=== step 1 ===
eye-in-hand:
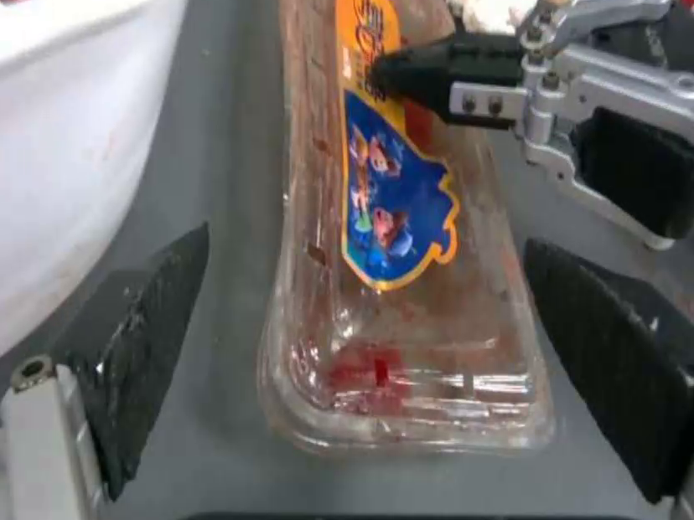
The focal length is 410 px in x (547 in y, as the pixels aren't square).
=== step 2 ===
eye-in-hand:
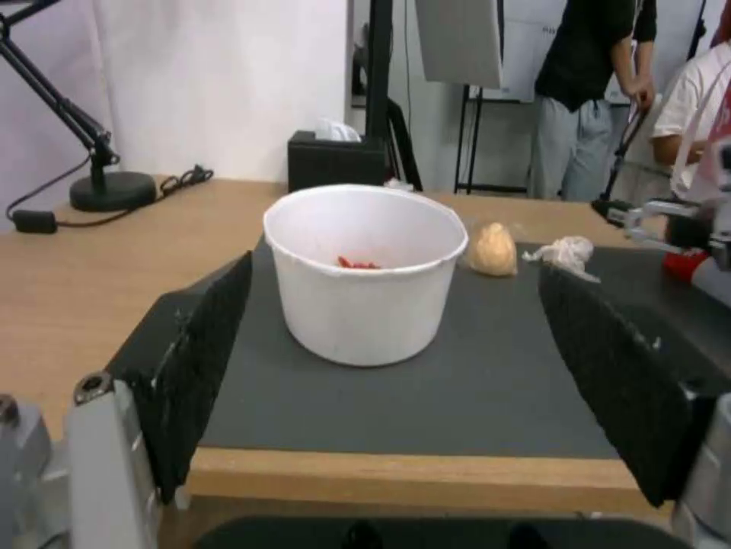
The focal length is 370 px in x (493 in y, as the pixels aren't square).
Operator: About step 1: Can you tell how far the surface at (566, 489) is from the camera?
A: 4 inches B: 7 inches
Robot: B
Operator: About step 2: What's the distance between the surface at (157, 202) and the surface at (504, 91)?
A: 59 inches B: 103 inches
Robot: B
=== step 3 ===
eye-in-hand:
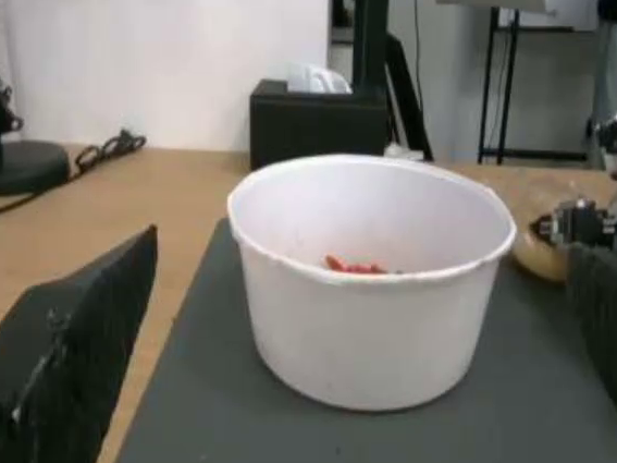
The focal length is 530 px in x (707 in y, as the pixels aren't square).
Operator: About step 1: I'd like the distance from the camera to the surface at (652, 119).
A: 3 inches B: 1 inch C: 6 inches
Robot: C
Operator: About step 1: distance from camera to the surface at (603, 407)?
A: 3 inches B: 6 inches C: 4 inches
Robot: C
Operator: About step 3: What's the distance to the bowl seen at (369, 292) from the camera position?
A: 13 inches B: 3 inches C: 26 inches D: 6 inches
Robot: A
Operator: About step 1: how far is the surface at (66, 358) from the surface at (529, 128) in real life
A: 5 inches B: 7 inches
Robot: B
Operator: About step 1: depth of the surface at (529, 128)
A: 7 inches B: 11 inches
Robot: A
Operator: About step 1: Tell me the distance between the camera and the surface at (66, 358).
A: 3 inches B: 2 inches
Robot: A
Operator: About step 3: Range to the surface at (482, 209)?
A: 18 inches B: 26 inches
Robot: A
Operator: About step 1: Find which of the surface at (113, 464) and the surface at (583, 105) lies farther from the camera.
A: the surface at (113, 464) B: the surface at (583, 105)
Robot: B
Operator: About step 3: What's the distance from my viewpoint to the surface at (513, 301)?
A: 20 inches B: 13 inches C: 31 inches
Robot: A
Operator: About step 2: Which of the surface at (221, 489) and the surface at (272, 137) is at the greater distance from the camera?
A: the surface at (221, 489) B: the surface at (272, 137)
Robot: B
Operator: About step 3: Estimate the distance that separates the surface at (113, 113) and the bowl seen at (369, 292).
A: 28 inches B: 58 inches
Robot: A
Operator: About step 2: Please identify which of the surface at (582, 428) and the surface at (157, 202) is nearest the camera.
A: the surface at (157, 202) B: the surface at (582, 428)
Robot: B
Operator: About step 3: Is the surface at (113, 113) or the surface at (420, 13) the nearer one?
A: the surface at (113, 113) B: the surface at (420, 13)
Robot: A
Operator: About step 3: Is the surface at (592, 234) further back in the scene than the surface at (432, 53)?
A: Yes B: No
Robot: B
